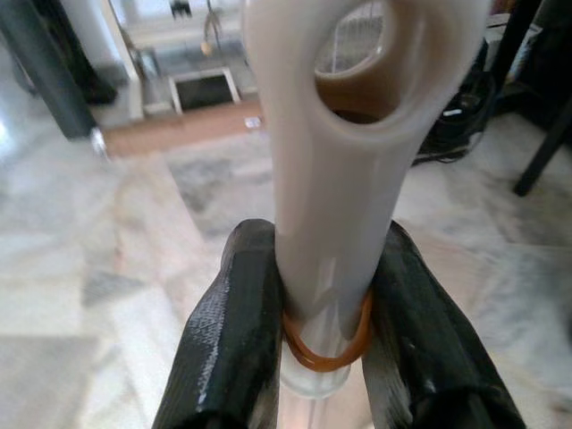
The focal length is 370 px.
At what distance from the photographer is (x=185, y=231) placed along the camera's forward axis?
1.017m

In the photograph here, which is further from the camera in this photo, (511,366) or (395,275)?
(511,366)

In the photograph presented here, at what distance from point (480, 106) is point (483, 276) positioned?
0.466 meters

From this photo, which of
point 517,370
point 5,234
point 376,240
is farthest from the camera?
point 5,234

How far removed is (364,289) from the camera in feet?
0.224

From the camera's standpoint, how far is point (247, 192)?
43.78 inches

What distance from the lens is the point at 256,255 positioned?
72mm

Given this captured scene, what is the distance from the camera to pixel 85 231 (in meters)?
1.025

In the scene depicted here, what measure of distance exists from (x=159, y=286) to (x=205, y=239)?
0.170 meters

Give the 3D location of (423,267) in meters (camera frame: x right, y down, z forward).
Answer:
(0.026, 0.011, 0.070)

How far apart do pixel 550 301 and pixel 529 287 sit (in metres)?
0.053

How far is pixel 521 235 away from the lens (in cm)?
98.6

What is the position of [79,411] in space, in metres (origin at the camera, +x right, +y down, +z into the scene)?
(-0.434, 0.409, 0.744)

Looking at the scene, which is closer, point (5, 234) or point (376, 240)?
point (376, 240)

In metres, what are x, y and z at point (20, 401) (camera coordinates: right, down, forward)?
(-0.566, 0.396, 0.762)

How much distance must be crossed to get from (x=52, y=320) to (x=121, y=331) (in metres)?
0.175

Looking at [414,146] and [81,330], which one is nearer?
[414,146]

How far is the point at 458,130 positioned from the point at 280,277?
1135 mm

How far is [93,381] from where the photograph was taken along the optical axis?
780mm

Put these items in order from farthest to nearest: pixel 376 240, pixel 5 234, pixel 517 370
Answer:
1. pixel 5 234
2. pixel 517 370
3. pixel 376 240

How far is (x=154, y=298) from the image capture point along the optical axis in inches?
35.02

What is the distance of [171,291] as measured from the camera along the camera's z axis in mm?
898

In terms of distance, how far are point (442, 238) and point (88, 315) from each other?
0.920 metres
